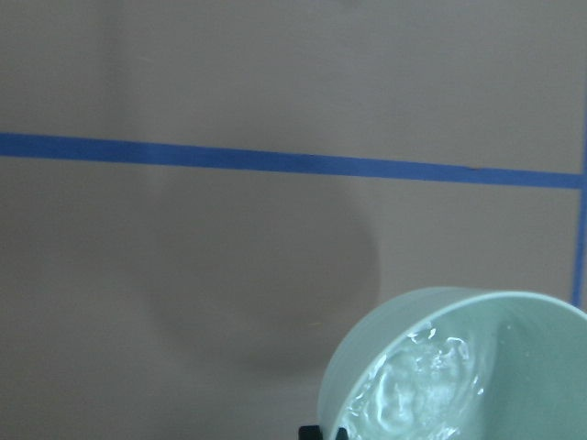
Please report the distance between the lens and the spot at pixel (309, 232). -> around 22.8 centimeters
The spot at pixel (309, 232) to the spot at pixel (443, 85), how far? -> around 11.4 centimeters
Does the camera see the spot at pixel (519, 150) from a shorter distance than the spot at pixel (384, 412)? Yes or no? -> no
